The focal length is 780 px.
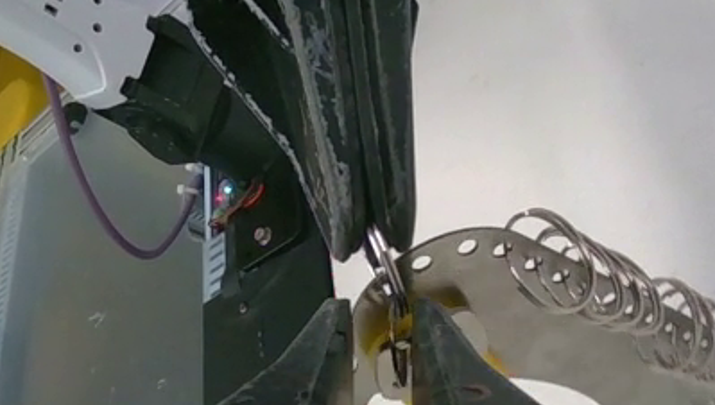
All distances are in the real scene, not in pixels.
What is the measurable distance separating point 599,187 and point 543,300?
0.256 meters

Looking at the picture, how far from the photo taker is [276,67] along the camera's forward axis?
0.171m

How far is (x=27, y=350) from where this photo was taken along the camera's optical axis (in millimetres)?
789

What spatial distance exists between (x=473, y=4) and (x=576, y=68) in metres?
0.114

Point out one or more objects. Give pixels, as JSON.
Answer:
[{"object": "small ring", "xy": [395, 298]}]

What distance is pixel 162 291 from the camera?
26.12 inches

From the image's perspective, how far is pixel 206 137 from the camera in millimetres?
582

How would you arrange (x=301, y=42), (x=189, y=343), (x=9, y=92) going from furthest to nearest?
(x=9, y=92) → (x=189, y=343) → (x=301, y=42)

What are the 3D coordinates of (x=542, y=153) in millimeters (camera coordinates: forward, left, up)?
(450, -109, 29)

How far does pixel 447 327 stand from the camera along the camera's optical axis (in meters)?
0.122

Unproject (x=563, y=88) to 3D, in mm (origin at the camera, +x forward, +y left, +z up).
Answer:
(457, -123, 67)

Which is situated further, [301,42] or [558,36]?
[558,36]

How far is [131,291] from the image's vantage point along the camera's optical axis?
69.7 centimetres

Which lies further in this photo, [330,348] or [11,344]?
[11,344]

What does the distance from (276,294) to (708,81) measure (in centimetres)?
31.7

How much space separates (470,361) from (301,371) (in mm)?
23

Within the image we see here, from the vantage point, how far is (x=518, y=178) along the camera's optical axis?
0.454 metres

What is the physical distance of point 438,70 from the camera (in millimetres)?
540
